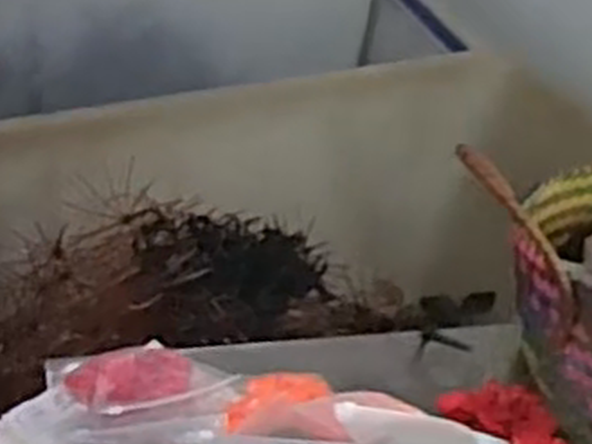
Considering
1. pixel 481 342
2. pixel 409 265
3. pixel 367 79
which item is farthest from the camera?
pixel 409 265

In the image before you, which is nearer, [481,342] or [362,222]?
[481,342]

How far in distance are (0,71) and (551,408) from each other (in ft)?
5.321

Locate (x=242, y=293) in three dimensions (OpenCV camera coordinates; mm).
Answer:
(-82, 109, 1682)

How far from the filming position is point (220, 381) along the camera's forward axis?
1.090 m

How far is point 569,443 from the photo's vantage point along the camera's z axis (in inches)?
42.07

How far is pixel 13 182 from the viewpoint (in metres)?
1.826

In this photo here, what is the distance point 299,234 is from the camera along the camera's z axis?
193.5 centimetres

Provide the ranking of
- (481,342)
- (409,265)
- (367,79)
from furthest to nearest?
(409,265), (367,79), (481,342)

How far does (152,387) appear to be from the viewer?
40.93 inches

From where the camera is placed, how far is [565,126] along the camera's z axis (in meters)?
2.098

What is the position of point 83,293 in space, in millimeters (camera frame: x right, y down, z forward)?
(-340, 114, 1756)

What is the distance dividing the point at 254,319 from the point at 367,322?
315 mm

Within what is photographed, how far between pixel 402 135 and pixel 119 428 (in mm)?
1199

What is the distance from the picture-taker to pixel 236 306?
1675 millimetres

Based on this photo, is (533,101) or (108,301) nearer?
(108,301)

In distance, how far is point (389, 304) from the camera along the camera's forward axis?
2224 mm

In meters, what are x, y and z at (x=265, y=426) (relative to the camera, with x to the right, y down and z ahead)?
(-0.029, 0.196, 1.056)

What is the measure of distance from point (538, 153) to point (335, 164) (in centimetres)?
36.7

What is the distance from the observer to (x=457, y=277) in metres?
2.266

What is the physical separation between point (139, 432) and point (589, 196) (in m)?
0.497

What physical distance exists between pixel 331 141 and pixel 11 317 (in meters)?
0.646

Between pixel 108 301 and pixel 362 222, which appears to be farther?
pixel 362 222
